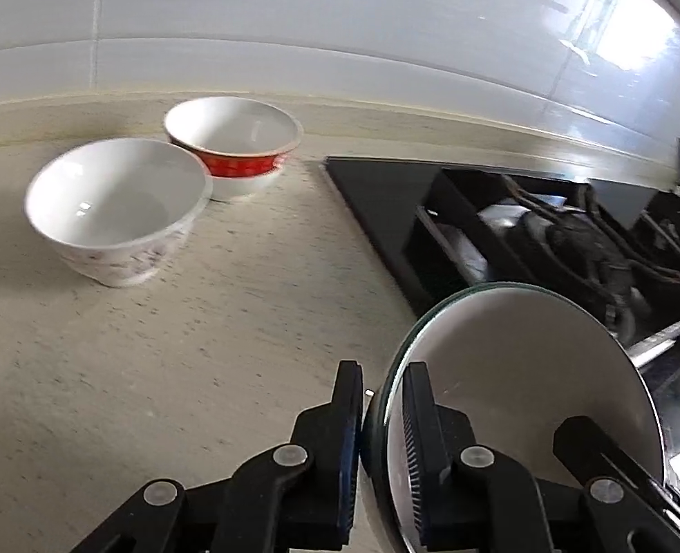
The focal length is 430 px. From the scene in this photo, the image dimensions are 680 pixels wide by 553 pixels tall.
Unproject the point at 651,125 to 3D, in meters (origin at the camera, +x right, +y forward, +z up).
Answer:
(0.601, 0.639, 0.296)

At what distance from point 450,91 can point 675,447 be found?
439 millimetres

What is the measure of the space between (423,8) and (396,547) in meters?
0.46

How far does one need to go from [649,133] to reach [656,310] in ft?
1.95

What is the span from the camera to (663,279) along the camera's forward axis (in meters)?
0.29

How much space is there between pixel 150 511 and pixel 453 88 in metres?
0.51

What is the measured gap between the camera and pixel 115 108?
0.33m

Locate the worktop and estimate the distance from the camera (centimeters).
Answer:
(41,374), 18.4 centimeters

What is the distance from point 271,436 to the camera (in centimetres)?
19.9

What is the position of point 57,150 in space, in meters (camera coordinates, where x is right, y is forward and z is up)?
(-0.257, 0.315, 0.110)

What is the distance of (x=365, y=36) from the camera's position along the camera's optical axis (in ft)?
1.26

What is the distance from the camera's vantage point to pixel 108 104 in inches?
12.96

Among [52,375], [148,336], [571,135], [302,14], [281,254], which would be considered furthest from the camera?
[571,135]

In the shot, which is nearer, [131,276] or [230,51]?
[131,276]

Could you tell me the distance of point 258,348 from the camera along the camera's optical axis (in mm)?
235

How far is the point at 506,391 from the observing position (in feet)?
0.47

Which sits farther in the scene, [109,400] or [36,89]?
[36,89]

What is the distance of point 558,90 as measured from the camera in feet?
1.68
